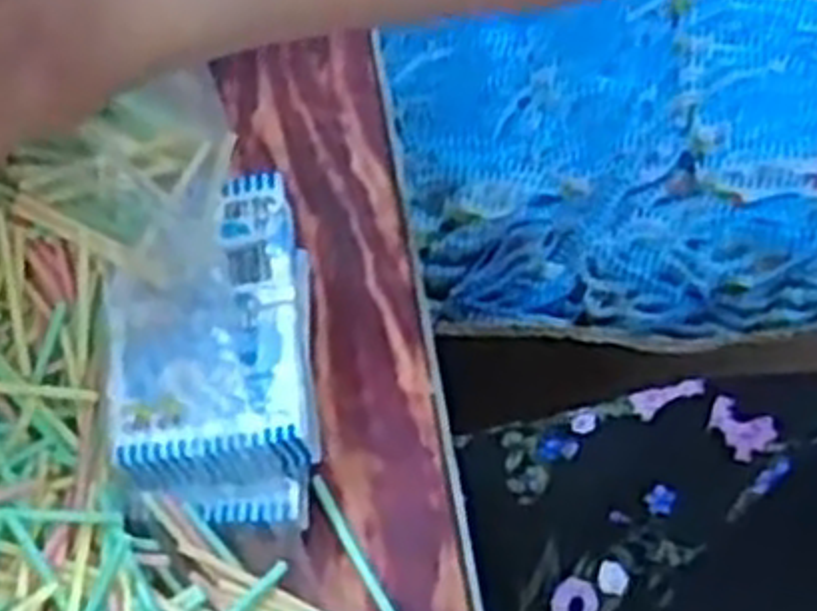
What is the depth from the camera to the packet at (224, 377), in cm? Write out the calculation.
Edge pixels: (242, 177), (266, 536)
Physical span across the line of sight ≈ 12.9 cm
Apparent span = sqrt((266 - 242)^2 + (536 - 177)^2) = 360 px
Focal length ≈ 1410 px
Depth = focal length * physical span / apparent span = 1410 * 12.9 / 360 = 50.5 cm
